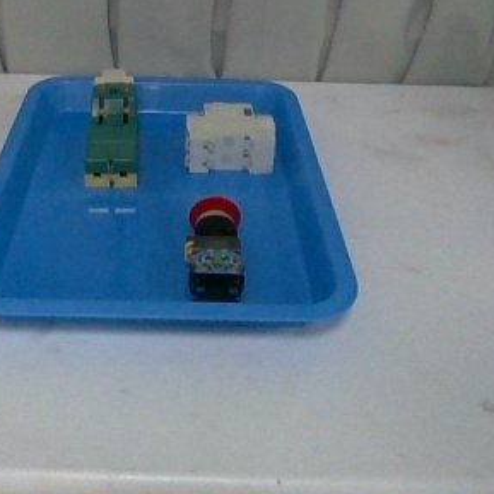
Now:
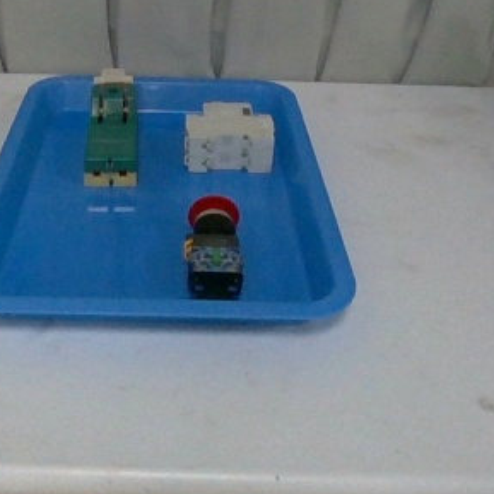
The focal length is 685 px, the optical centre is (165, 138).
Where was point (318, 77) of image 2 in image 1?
[319, 78]
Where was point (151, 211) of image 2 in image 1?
[152, 212]
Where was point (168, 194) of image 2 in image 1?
[169, 195]
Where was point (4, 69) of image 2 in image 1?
[4, 69]
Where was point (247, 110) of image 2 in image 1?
[248, 110]
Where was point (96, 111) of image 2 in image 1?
[97, 112]
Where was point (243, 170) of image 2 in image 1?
[244, 170]
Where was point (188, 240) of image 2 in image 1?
[189, 241]
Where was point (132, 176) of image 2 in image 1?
[133, 177]
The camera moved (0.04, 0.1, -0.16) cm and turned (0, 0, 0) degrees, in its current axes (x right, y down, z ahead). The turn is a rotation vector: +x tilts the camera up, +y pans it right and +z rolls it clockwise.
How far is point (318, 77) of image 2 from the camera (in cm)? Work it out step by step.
In image 1: (319, 78)
Lens distortion: small
Corrected for the turn = (319, 78) rotated by (0, 0, 0) degrees = (319, 78)
Shift in x = 319 - 318 = 1 px, too small to triangulate
Depth ~ 76.6 cm
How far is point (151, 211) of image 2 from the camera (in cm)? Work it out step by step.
In image 1: (152, 212)
Lens distortion: small
Corrected for the turn = (152, 212) rotated by (0, 0, 0) degrees = (152, 212)
Shift in x = 152 - 151 = 1 px, too small to triangulate
Depth ~ 55.6 cm
